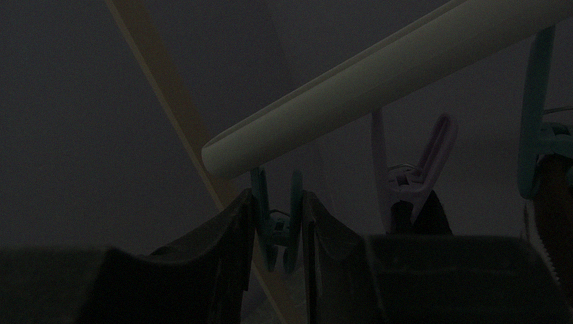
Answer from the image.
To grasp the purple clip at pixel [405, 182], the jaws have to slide right.
